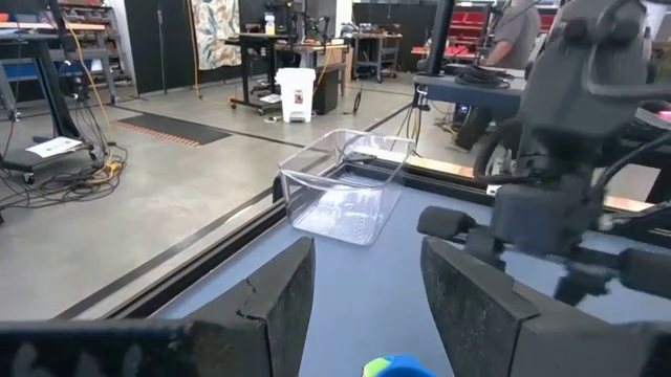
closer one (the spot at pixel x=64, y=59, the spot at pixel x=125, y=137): the spot at pixel x=64, y=59
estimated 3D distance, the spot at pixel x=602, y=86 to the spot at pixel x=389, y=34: 589 centimeters
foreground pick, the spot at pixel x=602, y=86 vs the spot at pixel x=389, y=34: the spot at pixel x=602, y=86
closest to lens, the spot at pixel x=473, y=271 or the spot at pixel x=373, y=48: the spot at pixel x=473, y=271
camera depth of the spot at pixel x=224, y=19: 540 centimeters
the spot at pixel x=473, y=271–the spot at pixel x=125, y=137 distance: 407 centimeters
